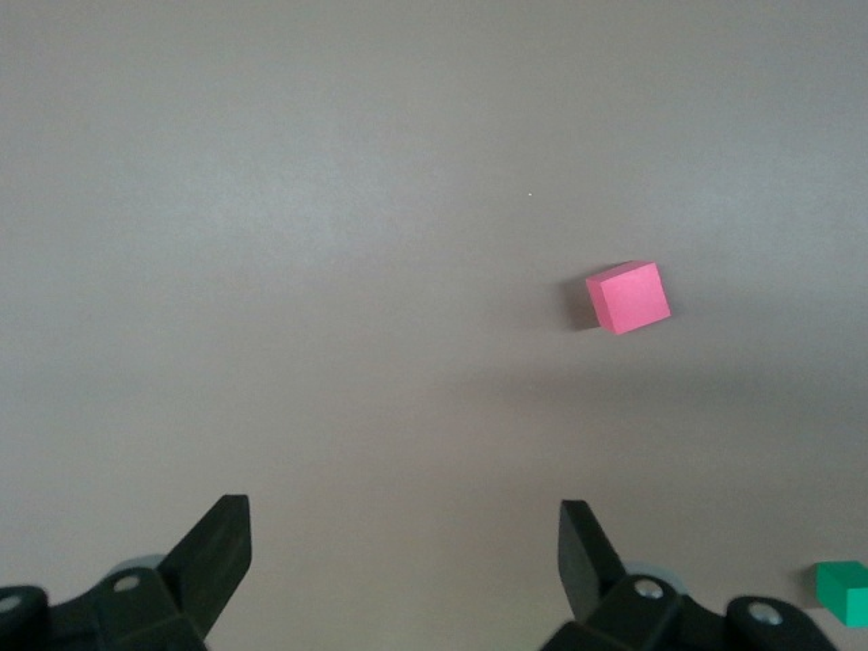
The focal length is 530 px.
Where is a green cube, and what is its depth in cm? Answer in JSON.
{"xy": [844, 592], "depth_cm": 60.7}
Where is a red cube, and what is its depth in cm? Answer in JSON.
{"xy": [627, 297], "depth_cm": 54.3}
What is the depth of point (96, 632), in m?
0.10
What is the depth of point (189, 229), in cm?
60.7
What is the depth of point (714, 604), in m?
0.66
